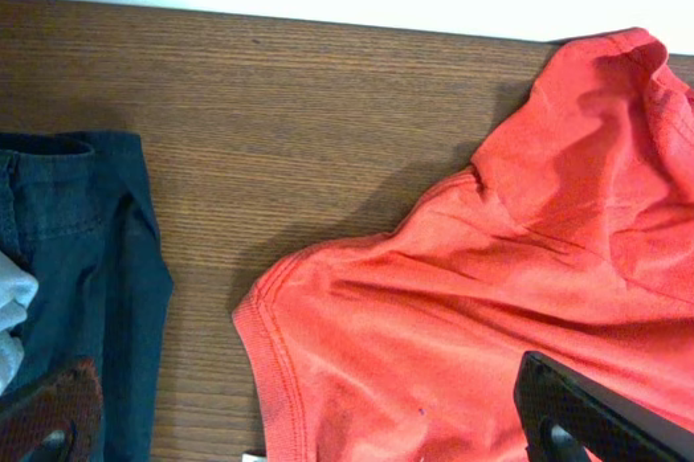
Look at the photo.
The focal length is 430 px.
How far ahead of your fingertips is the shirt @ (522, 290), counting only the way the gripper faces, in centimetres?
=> 13.0 cm
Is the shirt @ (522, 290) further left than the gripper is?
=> no
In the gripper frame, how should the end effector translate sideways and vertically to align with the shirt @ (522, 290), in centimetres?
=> 11.9 cm to the right, then 6.7 cm down
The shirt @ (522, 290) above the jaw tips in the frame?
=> yes
